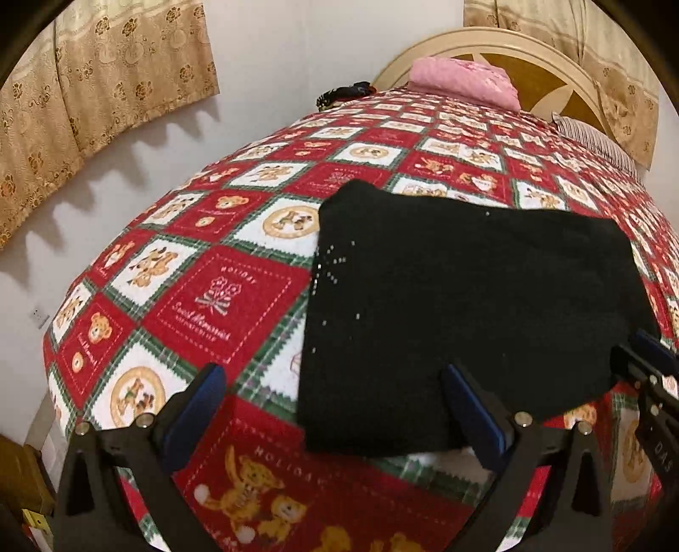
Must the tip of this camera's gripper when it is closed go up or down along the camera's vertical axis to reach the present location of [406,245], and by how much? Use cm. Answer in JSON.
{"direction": "up", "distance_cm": 6.1}

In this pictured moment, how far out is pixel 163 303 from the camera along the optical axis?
0.172m

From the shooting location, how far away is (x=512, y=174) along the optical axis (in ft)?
0.942

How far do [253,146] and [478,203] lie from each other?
0.425m

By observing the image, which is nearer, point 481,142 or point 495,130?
point 481,142

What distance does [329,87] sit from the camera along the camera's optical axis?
1.473m

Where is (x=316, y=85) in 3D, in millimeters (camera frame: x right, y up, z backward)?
(-112, 1511, -1489)

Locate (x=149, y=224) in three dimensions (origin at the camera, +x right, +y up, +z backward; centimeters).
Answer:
(-23.9, 8.5, -27.1)

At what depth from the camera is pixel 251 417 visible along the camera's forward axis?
12.0 cm

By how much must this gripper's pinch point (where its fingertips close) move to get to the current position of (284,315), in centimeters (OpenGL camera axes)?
(-2.9, 1.8, -3.1)

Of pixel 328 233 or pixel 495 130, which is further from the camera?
pixel 495 130

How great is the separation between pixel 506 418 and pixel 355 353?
7.2 centimetres

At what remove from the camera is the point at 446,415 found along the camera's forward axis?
9.6 centimetres

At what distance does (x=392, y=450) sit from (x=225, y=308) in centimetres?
13.5

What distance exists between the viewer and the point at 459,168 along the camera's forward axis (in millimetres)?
301

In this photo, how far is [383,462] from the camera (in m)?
0.102

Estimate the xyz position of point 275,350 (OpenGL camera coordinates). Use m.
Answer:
(-0.033, -0.035, -0.145)

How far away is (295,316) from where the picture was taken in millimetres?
160

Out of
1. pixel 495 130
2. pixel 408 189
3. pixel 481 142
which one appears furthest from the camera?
pixel 495 130

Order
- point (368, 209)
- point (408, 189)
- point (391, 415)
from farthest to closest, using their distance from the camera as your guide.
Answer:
point (408, 189), point (368, 209), point (391, 415)

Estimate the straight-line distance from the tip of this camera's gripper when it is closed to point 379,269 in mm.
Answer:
53

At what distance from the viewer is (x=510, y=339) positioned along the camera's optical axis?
0.110 meters

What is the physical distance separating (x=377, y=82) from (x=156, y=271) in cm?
182.9

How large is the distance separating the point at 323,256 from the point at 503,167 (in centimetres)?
35.4

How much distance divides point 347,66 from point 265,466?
2.031 metres

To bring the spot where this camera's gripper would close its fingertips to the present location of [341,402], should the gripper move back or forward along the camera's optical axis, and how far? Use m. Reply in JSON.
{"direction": "back", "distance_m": 0.024}

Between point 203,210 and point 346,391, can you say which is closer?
point 346,391
